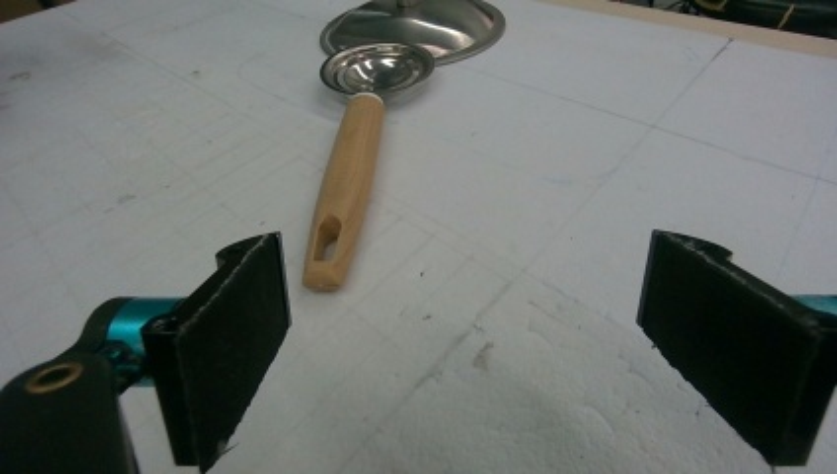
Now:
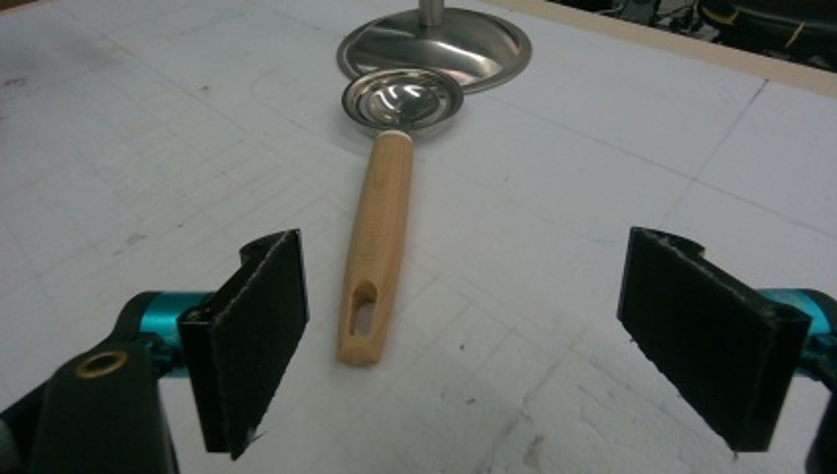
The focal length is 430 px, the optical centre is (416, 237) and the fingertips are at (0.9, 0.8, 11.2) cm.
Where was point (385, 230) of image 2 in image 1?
[351, 174]
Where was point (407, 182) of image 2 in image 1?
[376, 136]
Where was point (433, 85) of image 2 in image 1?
[408, 58]
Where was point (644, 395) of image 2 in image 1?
[591, 308]
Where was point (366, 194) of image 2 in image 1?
[336, 148]
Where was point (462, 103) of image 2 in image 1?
[434, 70]
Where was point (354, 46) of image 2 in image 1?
[336, 29]
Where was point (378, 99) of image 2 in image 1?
[354, 72]
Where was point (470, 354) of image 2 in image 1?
[429, 279]
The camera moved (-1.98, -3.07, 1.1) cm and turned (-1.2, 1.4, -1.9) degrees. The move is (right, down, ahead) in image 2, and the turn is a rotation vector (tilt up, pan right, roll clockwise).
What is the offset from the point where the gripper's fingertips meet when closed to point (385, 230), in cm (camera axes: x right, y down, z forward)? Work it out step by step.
Match in image 1: (351, 174)
Lens distortion: small
Corrected for the turn = (351, 174) rotated by (1.2, -1.4, 1.9) degrees = (342, 162)
Shift in y = 162 − 230 = -68 px
Pixels from centre = 162 − 237 = -75 px
Depth = (focal length × move down − pixels from centre × move ahead) ÷ shift = (430 × (-3.07) − (-75) × 1.1) ÷ (-68) = (-1320.1 − (-82.5)) ÷ (-68) = -1237.6 ÷ (-68) = 18.2 cm
Right of the camera = (x − centre x) × depth ÷ focal length = (385 − 416) × 18.2 ÷ 430 = -1.3 cm
Down from the camera = (y − centre y) × depth ÷ focal length = (230 − 237) × 18.2 ÷ 430 = -0.3 cm
Offset = (right, down, depth) − fingertips = (-1.3, -0.3, 18.2) − (0.9, 0.8, 11.2) = (-2.2, -1.1, 7.0) cm
Between the fingers? no
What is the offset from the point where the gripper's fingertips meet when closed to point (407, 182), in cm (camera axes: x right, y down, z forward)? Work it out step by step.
Match in image 1: (376, 136)
Lens distortion: small
Corrected for the turn = (376, 136) rotated by (1.2, -1.4, 1.9) degrees = (369, 125)
Shift in y = 125 − 182 = -57 px
Pixels from centre = 125 − 237 = -112 px
Depth = (focal length × move down − pixels from centre × move ahead) ÷ shift = (430 × (-3.07) − (-112) × 1.1) ÷ (-57) = (-1320.1 − (-123.2)) ÷ (-57) = -1196.9 ÷ (-57) = 21.0 cm
Right of the camera = (x − centre x) × depth ÷ focal length = (407 − 416) × 21.0 ÷ 430 = -0.4 cm
Down from the camera = (y − centre y) × depth ÷ focal length = (182 − 237) × 21.0 ÷ 430 = -2.7 cm
Offset = (right, down, depth) − fingertips = (-0.4, -2.7, 21.0) − (0.9, 0.8, 11.2) = (-1.3, -3.5, 9.8) cm
Between the fingers? no
